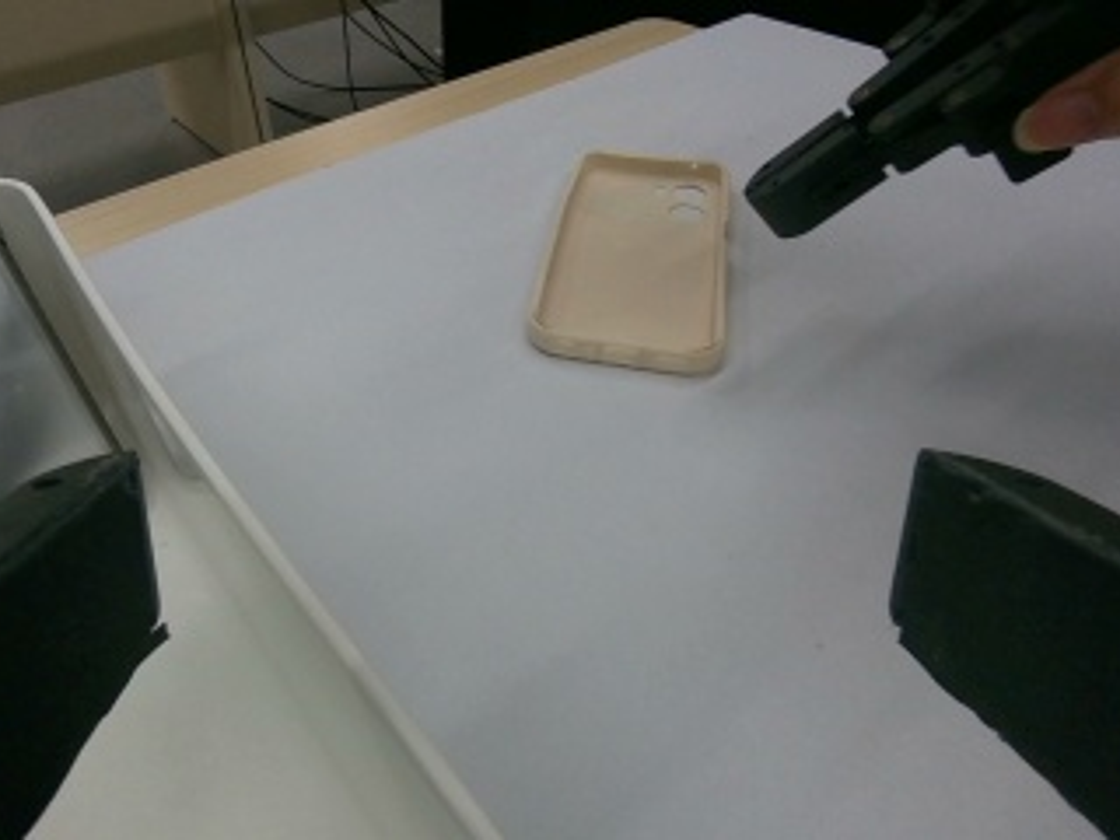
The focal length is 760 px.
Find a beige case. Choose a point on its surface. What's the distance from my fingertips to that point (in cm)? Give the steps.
Where the fingertips would meet: at (526, 471), depth ≈ 11.4 cm
Beige case: at (628, 292), depth ≈ 35.3 cm
Ahead = object depth - fingertip depth = 35.3 - 11.4 = 23.9 cm
Right of the fingertips ≈ 6.8 cm
Down from the fingertips ≈ -6.7 cm
Straight-line distance = √(ahead² + right² + down²) = √(23.9² + 6.8² + (-6.7)²) = 25.7 cm
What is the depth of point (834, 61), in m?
0.54
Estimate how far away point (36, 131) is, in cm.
210.5
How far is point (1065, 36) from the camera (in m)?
0.21
